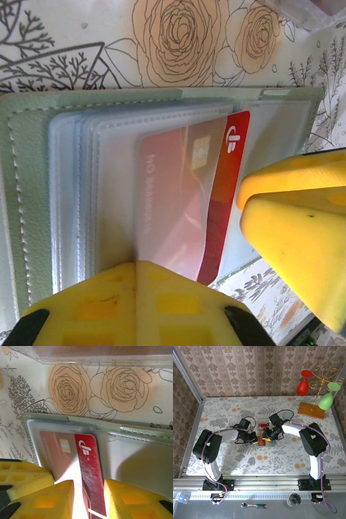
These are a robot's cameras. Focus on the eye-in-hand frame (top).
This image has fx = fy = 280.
The red credit card at pixel column 229, row 181, left or right of the fingertips, and how much (mm)? Digits only. Positive means right.
+39
Relative to my fingertips, how far to the side is the open sage-green card holder at pixel column 10, row 195 (mm)? Digits only. Use signs: + is right.
-33
What distance is the red credit card at pixel column 229, row 181 from the camera at (mm)? Digits only.
117
